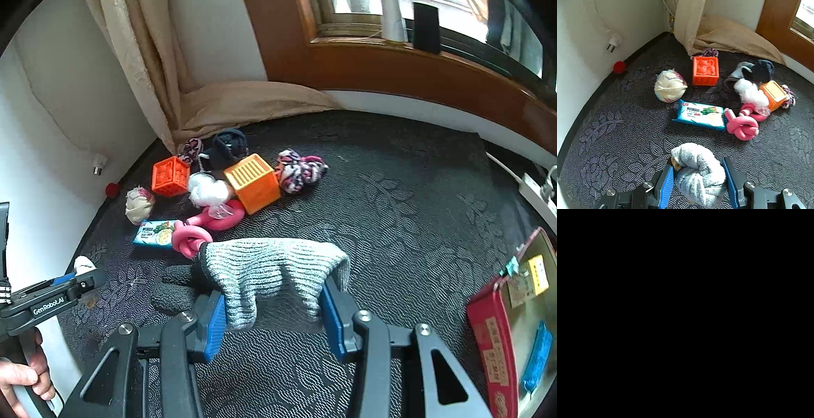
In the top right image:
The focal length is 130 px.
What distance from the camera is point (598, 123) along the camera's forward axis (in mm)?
253

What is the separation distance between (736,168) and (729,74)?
0.245m

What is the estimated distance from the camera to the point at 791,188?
0.147m

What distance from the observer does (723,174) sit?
82mm

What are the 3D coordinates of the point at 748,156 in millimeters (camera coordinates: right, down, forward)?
(115, 93, 201)

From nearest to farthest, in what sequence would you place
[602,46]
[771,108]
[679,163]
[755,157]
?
1. [679,163]
2. [755,157]
3. [771,108]
4. [602,46]

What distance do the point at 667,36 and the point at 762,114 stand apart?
0.470 metres

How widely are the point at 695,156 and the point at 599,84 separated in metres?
0.380

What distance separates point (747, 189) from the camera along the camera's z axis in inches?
2.34

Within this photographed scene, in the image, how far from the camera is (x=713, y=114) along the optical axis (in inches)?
9.19

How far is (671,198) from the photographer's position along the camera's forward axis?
164mm

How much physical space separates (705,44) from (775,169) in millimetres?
387

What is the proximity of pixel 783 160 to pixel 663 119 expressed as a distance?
0.265m

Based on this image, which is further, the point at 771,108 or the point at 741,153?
the point at 771,108

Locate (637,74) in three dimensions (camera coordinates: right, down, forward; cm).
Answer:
(-13.9, -9.0, 34.4)

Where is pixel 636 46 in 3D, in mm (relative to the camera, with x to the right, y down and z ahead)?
(-185, -219, 423)

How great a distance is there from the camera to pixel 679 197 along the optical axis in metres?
0.164

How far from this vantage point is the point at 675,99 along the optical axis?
0.266 metres

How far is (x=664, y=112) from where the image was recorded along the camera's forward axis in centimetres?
26.6

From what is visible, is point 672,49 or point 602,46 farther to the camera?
point 672,49

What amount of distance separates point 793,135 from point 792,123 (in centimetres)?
3.4

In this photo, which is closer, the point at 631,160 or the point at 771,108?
the point at 631,160

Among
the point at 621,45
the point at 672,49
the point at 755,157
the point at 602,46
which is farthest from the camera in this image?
the point at 672,49
